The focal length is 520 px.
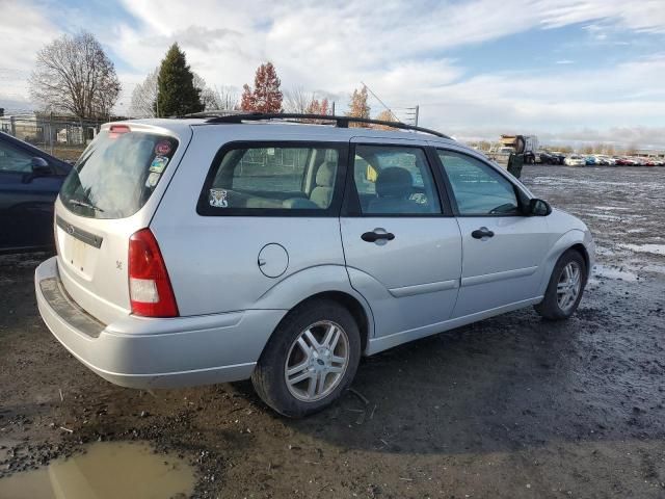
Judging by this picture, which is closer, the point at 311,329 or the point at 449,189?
the point at 311,329

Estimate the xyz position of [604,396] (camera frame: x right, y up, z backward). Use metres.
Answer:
(1.92, -1.04, -3.71)

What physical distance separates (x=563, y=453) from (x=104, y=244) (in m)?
2.81

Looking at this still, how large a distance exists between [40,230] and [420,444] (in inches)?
190

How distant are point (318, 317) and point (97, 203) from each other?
1433 millimetres

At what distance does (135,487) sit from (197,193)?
1.48m

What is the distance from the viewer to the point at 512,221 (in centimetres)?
431

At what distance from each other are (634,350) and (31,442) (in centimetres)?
459

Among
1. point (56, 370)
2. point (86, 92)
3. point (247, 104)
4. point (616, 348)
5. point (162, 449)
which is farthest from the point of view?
point (86, 92)

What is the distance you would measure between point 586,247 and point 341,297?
3107 mm

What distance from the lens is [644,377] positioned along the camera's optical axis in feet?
13.3

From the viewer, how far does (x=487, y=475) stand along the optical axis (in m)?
2.77

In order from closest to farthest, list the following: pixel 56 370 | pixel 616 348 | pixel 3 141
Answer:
pixel 56 370 < pixel 616 348 < pixel 3 141

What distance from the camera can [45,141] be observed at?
19.9m

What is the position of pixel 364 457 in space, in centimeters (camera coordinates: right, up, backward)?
(17, -114, -287)

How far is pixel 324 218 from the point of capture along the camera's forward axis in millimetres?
3129

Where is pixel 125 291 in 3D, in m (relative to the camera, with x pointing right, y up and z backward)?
(-1.05, -0.21, -2.65)

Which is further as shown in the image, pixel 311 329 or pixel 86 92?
pixel 86 92

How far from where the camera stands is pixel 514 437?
3141mm

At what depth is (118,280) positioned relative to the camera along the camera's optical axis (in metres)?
2.67

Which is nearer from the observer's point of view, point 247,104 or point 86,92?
point 247,104

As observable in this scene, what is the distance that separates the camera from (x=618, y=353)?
448cm

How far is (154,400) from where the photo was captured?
336 centimetres
